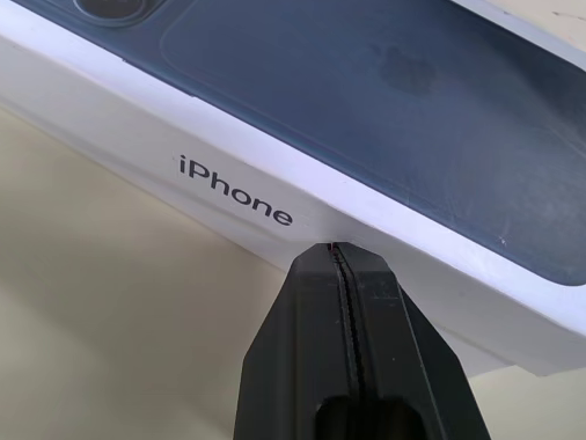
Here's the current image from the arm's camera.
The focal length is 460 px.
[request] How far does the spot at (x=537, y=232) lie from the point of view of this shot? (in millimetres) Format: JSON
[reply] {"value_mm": 95}
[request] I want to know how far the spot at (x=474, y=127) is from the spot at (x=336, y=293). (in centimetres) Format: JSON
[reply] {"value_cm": 5.7}
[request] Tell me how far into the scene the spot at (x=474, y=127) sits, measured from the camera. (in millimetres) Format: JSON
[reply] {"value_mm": 105}
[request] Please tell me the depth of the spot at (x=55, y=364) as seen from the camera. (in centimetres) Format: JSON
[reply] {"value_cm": 9.9}
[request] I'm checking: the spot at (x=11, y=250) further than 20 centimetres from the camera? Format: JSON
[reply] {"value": false}
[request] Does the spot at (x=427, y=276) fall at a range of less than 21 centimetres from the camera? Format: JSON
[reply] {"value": true}
